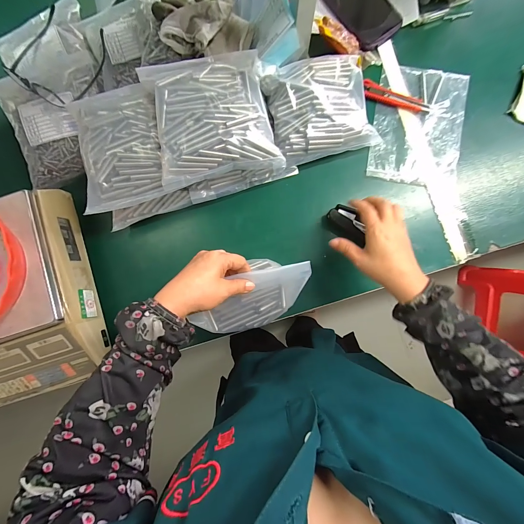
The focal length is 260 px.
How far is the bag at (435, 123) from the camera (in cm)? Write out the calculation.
Endpoints: (424, 69), (408, 184)
True span ≈ 20.1 cm
Span in the image = √((424 - 408)² + (184 - 69)²) = 116 px
Depth = focal length × true span / span in the image = 260 × 20.1 / 116 = 45.1 cm
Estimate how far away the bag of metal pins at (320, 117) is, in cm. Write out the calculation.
Endpoints: (266, 104), (363, 79)
True span ≈ 16.6 cm
Span in the image = √((363 - 266)² + (104 - 79)²) = 100 px
Depth = focal length × true span / span in the image = 260 × 16.6 / 100 = 43.2 cm
